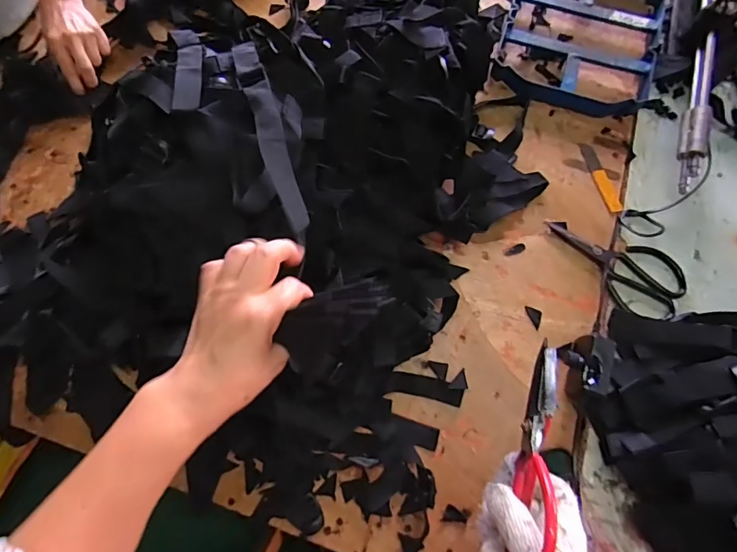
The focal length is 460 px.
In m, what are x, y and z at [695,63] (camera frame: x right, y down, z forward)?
(0.452, -0.295, 0.634)

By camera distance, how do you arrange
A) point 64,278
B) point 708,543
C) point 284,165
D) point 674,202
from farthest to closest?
point 674,202 → point 64,278 → point 708,543 → point 284,165

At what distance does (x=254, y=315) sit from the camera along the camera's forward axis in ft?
1.047

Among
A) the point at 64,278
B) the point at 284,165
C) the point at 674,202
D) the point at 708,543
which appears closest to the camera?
the point at 284,165

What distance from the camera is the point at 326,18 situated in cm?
53.7

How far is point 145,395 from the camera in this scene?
0.318 meters

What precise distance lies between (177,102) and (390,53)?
0.256 m

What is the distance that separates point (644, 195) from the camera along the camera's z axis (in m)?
0.624

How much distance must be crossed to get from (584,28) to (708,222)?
0.334 metres

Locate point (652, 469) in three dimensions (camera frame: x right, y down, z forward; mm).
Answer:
(292, 199, 492)

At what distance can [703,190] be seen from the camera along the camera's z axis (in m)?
0.627

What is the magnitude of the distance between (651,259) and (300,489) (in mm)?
530

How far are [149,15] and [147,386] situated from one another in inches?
25.51

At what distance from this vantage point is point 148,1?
2.266ft

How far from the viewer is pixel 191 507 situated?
53.7 cm

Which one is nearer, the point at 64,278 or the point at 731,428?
the point at 731,428

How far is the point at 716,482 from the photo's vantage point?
17.81 inches

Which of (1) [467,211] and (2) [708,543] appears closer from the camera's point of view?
(2) [708,543]

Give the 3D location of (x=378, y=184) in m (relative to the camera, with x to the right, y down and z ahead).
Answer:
(0.010, -0.101, 0.499)

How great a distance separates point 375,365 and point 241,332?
24.0cm

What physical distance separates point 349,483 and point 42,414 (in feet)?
1.255

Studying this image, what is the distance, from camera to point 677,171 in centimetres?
61.2
